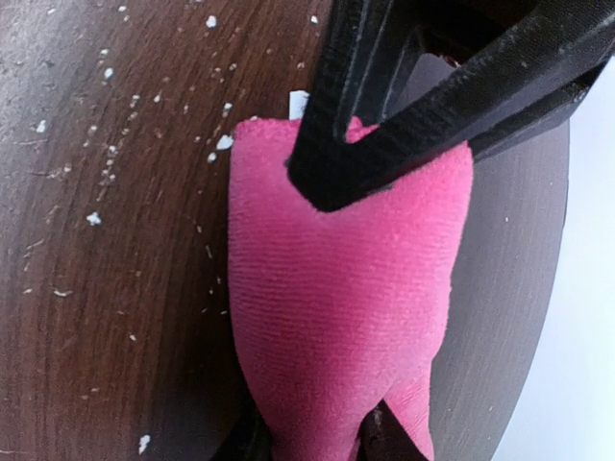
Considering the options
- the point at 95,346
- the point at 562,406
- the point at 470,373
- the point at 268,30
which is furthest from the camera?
the point at 562,406

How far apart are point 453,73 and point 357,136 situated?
0.026 metres

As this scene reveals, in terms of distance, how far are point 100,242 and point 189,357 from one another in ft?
0.149

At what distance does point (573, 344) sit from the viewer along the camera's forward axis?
0.354m

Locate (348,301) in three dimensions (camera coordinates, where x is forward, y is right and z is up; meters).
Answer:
(0.064, 0.007, -0.015)

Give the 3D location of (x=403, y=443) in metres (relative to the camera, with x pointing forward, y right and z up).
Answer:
(0.061, 0.020, -0.048)

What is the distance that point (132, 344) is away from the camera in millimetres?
82

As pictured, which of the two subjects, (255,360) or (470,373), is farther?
(470,373)

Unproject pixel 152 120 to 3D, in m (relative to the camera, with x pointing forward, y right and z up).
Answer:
(0.080, -0.044, 0.030)

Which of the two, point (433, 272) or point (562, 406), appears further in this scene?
point (562, 406)

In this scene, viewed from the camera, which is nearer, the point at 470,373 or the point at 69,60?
the point at 69,60

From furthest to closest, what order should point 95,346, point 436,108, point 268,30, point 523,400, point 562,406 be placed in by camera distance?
point 523,400 → point 562,406 → point 268,30 → point 95,346 → point 436,108

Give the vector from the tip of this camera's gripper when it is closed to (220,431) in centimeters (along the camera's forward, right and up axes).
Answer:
(0.9, -3.6, -2.1)

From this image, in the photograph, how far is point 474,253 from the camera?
19.8 cm

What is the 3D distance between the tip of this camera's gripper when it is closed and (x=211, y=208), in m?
0.068

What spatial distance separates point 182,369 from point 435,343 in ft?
0.250

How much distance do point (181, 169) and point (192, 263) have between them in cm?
2.8

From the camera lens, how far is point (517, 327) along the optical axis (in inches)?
11.61

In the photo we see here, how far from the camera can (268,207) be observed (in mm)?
74

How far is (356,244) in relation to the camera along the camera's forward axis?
0.214ft

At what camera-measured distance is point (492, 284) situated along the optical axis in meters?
0.226

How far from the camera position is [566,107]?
6.3 centimetres

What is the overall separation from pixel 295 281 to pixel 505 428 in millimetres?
535

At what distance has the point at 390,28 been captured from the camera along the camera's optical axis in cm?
7.3

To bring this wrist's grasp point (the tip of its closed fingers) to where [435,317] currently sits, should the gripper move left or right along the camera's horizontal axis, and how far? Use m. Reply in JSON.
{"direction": "right", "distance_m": 0.027}

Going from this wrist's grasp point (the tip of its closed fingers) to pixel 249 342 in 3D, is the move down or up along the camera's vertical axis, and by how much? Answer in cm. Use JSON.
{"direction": "up", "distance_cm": 2.7}

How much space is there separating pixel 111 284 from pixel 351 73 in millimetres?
81
